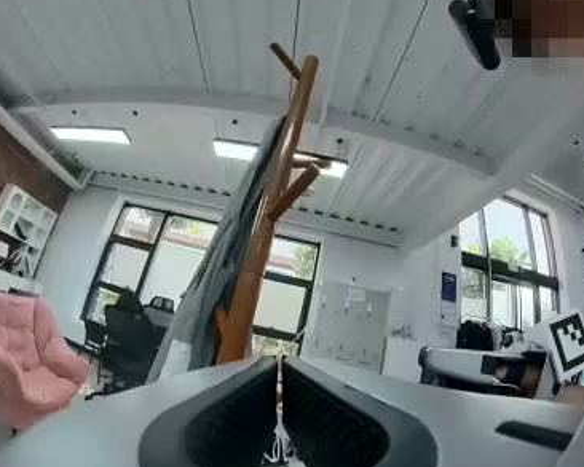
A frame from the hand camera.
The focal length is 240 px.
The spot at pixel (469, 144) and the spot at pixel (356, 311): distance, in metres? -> roughly 2.23 metres
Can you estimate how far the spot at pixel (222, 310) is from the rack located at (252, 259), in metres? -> roughly 0.10 metres
